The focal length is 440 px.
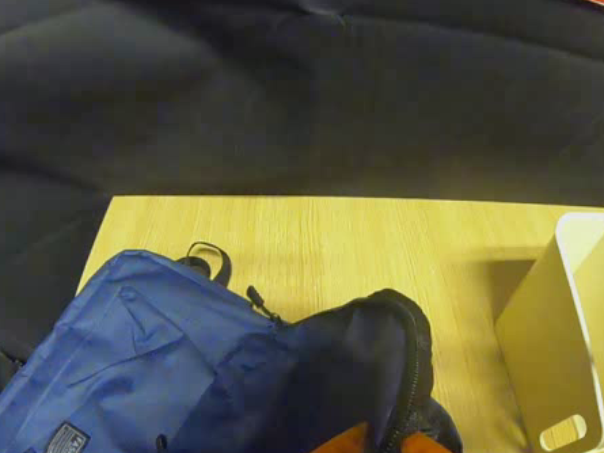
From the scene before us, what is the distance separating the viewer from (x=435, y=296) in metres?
0.52

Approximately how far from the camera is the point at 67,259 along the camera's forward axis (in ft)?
2.05

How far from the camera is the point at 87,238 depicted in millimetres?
621

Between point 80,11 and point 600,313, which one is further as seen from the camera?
point 600,313

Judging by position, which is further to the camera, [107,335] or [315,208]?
[315,208]

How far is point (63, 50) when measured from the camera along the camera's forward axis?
35.8 cm

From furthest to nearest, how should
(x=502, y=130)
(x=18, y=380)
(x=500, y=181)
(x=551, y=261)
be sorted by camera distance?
(x=500, y=181) → (x=502, y=130) → (x=551, y=261) → (x=18, y=380)

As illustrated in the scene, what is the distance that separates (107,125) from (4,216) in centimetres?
23.8

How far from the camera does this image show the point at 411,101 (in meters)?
0.44

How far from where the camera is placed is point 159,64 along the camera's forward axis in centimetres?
39.6

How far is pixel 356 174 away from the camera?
1.859 feet

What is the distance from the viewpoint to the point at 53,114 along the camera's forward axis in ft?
1.41

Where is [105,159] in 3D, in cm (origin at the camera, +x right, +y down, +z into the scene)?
(-26.0, -10.1, 52.3)

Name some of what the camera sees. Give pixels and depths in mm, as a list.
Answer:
- blue schoolbag [137,406]: 316 mm
- wooden table [348,250]: 568 mm

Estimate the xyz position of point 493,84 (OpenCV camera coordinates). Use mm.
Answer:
(195, -175, 405)

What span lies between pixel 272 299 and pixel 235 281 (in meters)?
0.05

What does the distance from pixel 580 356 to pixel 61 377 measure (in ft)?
1.50

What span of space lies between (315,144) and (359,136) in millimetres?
53
